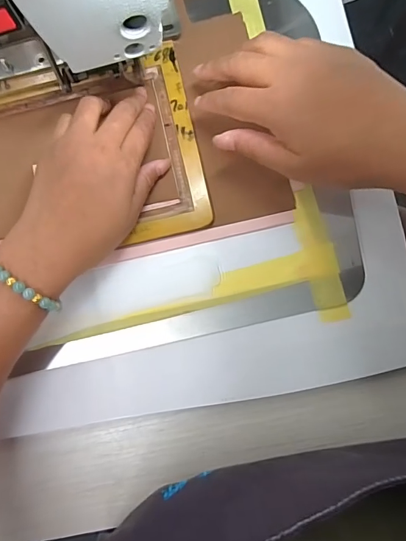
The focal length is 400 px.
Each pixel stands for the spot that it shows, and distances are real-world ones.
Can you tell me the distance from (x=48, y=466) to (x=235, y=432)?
15.7 cm

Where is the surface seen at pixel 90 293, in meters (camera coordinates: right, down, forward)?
(-0.093, 0.019, 0.320)

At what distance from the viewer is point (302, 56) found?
252 mm

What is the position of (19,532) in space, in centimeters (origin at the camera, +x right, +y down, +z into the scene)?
(-15.0, 21.2, 31.5)

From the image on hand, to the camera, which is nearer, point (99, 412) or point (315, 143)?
point (315, 143)

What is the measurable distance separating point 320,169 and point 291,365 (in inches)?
5.99

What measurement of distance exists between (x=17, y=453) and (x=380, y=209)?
360mm

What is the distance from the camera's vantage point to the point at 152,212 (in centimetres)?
32.6

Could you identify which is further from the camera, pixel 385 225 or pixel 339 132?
pixel 385 225

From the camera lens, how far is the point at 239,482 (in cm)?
23.4

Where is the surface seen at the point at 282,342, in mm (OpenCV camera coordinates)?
(62, 57, 321)

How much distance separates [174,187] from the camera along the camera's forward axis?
13.04 inches

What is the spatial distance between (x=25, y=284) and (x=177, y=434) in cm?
17.4

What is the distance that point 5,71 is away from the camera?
32.5cm

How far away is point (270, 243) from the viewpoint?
32.7 cm

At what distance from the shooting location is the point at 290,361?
1.047 feet

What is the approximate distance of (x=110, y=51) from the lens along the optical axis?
25.0 centimetres

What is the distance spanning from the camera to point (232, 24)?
347 millimetres

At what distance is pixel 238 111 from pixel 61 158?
4.98 inches

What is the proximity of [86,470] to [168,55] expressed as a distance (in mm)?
359

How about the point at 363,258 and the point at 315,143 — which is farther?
the point at 363,258
